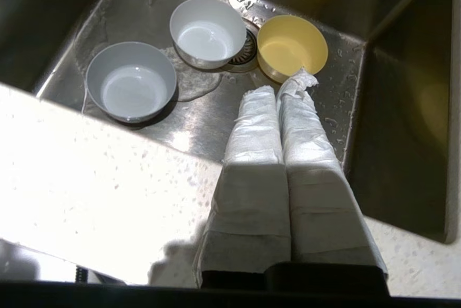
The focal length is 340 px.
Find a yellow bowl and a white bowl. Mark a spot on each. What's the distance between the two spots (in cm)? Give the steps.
Yellow bowl: pixel (291, 41), depth ≈ 58.4 cm
White bowl: pixel (207, 27), depth ≈ 57.1 cm
Difference in the image plane ≈ 14.5 cm
Depth difference = 58.4 - 57.1 = 1.3 cm
Straight-line distance = sqrt(difference in the image plane^2 + depth difference^2) = sqrt(14.5^2 + 1.3^2) = 14.6 cm
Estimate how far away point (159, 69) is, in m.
0.52
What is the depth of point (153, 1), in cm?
58.7
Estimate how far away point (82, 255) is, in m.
0.22
